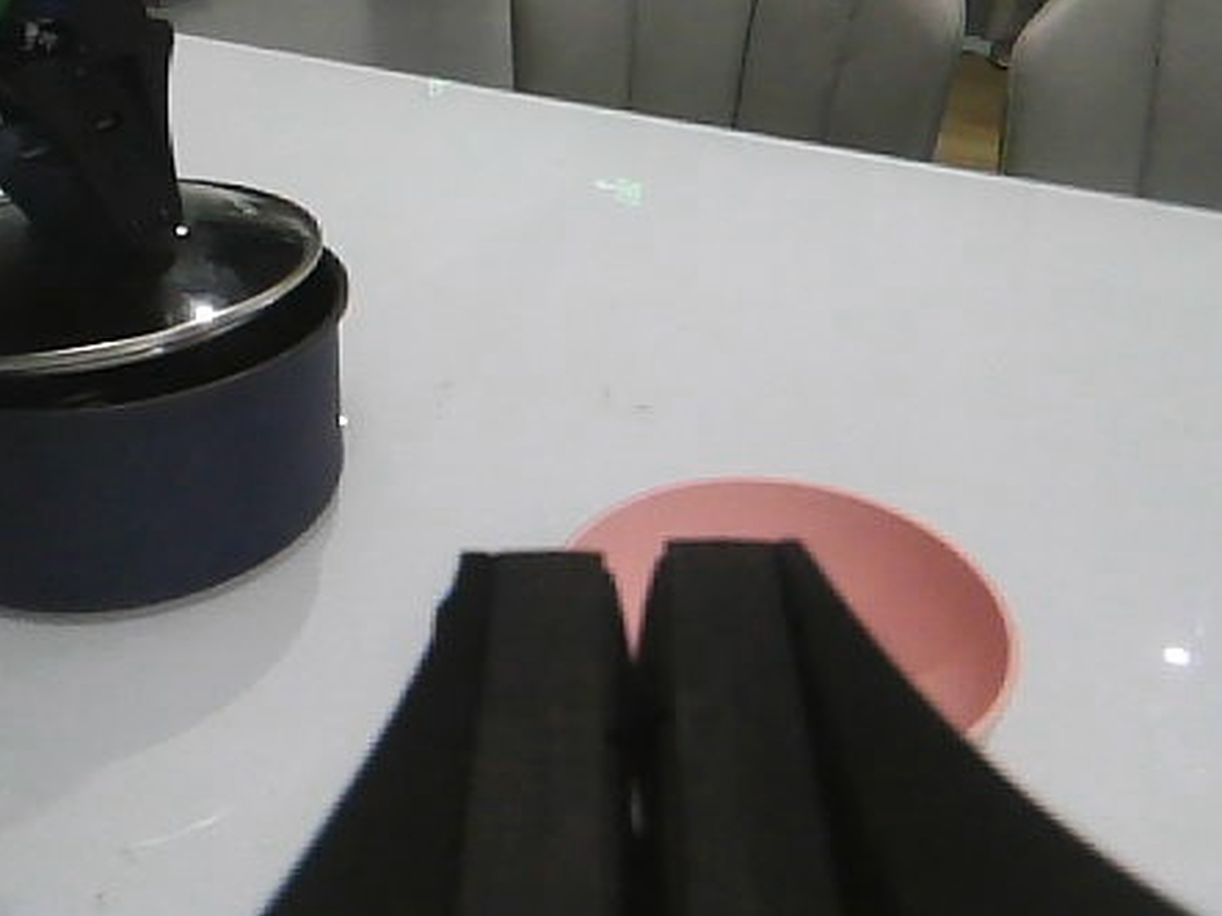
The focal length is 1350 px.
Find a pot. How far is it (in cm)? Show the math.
Pixel: (86, 445)
Opposite edges: (37, 244), (37, 608)
Apparent span = 608 - 244 = 364 px
Real span ≈ 12.7 cm
Depth = focal length · real span / apparent span = 1350 · 12.7 / 364 = 47.1 cm
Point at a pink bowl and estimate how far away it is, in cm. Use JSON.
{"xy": [930, 611], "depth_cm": 42.8}
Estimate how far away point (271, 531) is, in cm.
49.2
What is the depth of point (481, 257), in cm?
76.2
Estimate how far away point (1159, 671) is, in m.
0.460
